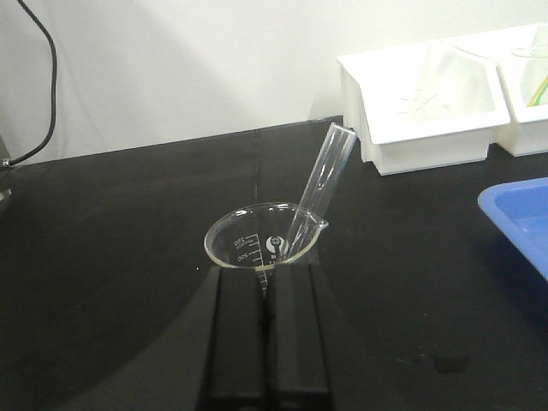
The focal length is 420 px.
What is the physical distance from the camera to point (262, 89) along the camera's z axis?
2.455 feet

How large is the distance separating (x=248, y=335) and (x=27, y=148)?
33.10 inches

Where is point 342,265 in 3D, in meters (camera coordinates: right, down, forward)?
(0.068, 0.071, 0.392)

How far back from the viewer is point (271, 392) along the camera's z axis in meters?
0.072

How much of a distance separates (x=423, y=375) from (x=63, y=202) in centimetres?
53.5

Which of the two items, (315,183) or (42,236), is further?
(42,236)

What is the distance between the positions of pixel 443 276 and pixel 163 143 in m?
0.573

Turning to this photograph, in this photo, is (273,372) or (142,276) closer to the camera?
(273,372)

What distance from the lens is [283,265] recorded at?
0.348ft

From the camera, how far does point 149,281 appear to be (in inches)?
16.40

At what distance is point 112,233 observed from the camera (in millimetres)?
514

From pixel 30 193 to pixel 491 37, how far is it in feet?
2.485

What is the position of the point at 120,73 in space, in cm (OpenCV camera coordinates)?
(-25.8, -20.1, 73.2)

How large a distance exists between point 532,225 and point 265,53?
0.489m

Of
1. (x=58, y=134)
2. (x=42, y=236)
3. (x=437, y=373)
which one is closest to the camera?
(x=437, y=373)

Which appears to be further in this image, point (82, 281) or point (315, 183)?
point (82, 281)

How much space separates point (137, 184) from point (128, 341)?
0.325m

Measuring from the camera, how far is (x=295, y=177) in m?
0.571

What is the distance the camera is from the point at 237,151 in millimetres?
690

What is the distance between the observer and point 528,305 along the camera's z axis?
0.316 m

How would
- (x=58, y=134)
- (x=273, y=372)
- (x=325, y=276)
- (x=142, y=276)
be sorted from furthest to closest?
(x=58, y=134)
(x=142, y=276)
(x=325, y=276)
(x=273, y=372)

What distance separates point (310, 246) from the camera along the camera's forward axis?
0.263 meters

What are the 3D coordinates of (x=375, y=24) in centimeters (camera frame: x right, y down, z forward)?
(17.6, -27.2, 70.3)
